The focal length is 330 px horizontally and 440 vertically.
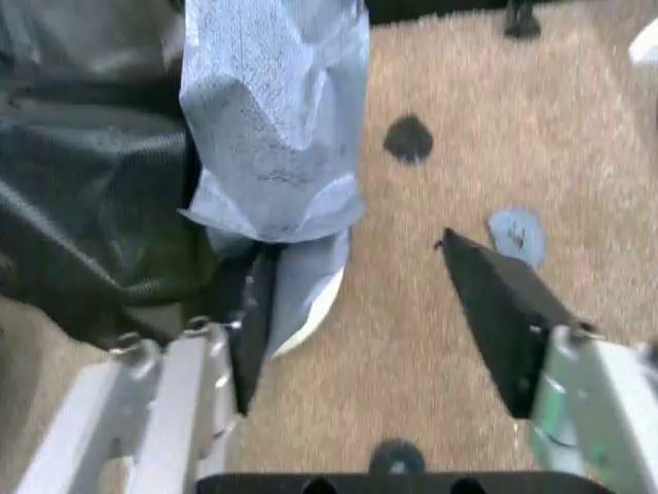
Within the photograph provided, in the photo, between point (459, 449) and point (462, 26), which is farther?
point (462, 26)

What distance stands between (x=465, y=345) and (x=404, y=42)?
366 millimetres

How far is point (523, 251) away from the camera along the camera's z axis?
0.393 m

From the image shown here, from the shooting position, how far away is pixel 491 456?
31.8 cm

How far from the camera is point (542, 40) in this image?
0.505 metres

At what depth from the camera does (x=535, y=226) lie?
40.3 cm

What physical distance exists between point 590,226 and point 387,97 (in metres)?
0.289

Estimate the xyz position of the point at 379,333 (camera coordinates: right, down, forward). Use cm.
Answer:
(6.1, 7.1, 37.7)

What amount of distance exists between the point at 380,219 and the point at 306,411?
195 mm

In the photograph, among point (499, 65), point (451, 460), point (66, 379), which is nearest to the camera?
point (451, 460)

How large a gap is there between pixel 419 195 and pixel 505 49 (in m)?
0.241

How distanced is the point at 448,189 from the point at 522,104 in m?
0.155

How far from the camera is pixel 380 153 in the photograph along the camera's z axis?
46.4 centimetres

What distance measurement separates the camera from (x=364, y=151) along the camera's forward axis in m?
0.468

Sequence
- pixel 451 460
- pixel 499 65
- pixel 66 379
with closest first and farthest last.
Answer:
pixel 451 460 < pixel 66 379 < pixel 499 65

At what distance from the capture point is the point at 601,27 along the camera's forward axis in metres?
0.502

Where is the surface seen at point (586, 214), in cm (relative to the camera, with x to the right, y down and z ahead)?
(31.8, -3.2, 40.5)

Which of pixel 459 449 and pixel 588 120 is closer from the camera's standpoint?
pixel 459 449

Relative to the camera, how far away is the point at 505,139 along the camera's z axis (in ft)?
1.481

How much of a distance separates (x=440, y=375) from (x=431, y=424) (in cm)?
4.0

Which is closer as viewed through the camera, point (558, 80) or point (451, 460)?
point (451, 460)

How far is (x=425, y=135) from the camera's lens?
0.466 meters

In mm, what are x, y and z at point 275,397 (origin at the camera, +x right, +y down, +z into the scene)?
(-55, 121, 364)
